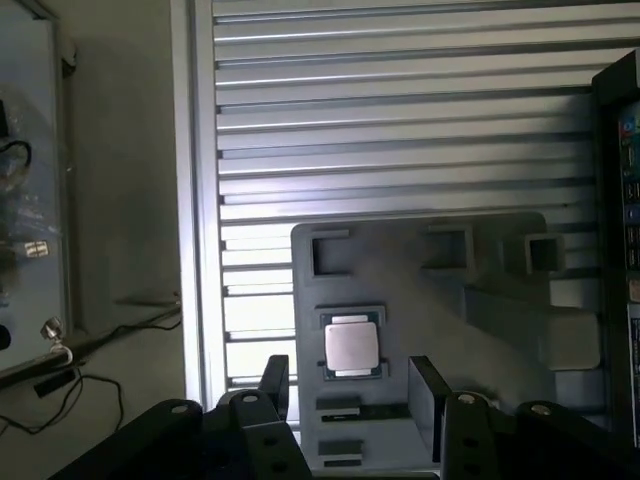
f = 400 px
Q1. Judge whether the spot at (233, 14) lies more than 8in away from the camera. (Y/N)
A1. Y

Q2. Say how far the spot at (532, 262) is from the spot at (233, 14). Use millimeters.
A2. Just about 328mm.

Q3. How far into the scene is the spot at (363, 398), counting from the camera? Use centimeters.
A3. 32.5cm from the camera.

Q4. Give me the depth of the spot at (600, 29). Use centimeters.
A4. I'd say 33.2cm.

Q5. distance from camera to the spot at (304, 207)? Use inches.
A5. Depth: 13.2in.

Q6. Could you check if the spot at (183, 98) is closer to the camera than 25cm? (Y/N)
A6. N

